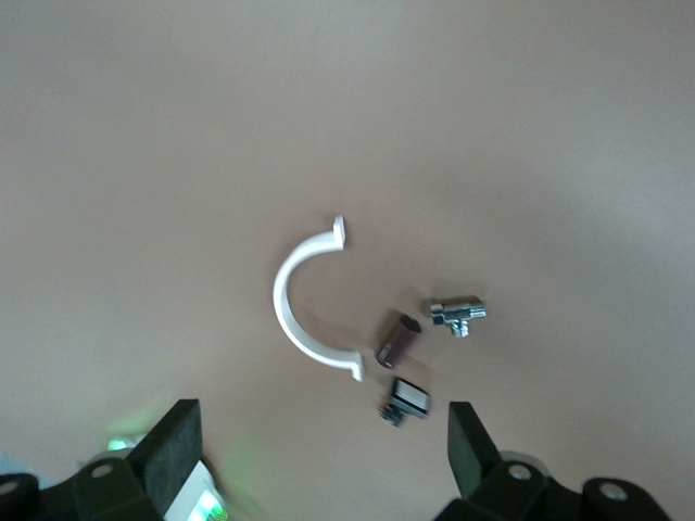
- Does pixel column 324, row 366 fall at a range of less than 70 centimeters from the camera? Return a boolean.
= true
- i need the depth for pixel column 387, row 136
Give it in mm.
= 421
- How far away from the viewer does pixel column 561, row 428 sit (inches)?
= 20.7
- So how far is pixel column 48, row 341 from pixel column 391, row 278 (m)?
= 0.503
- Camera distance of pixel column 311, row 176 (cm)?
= 44.8
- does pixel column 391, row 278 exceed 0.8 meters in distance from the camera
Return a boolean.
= false
